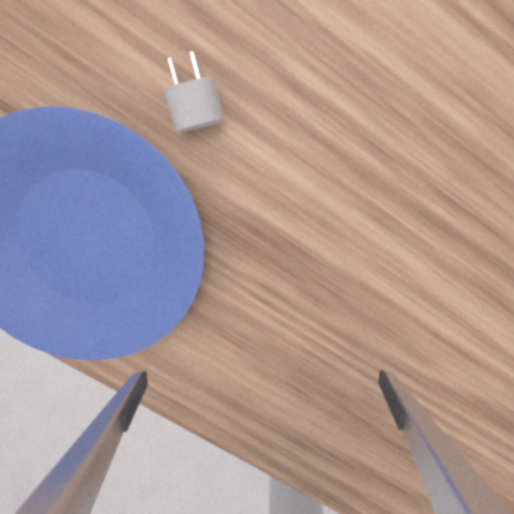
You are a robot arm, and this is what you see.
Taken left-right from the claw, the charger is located 0.038 meters left.
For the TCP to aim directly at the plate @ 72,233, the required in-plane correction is 0.125 meters left and 0.035 meters up.
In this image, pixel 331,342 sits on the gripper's right.
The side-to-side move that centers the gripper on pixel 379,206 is 0.075 meters right.
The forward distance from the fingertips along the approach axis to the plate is 0.106 meters.
